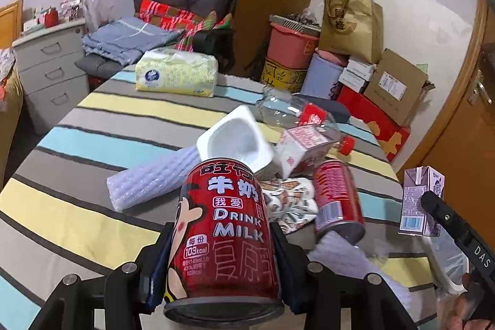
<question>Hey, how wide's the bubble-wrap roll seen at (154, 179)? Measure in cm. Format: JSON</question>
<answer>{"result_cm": 3.0}</answer>
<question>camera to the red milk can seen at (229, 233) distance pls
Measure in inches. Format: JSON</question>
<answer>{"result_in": 3.2}</answer>
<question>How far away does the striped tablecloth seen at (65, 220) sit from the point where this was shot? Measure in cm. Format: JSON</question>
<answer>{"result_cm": 14.6}</answer>
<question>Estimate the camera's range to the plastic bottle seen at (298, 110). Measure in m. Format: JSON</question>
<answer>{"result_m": 0.264}</answer>
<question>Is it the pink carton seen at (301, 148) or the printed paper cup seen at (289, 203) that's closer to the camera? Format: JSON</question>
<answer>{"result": "printed paper cup"}</answer>
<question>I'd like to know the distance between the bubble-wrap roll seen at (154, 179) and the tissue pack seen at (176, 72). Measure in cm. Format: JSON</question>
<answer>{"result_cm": 20.3}</answer>
